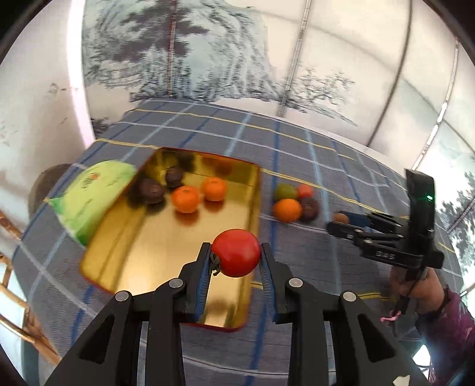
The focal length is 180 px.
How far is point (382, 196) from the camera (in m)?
0.39
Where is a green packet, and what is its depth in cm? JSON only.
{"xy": [80, 209], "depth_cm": 16.7}
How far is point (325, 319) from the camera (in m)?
0.06
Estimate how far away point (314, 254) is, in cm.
24.6
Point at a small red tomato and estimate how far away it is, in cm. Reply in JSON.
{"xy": [236, 248], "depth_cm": 10.6}
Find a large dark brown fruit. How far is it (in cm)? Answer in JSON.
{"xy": [310, 208], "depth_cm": 27.4}
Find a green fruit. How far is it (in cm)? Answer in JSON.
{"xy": [284, 191], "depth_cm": 28.5}
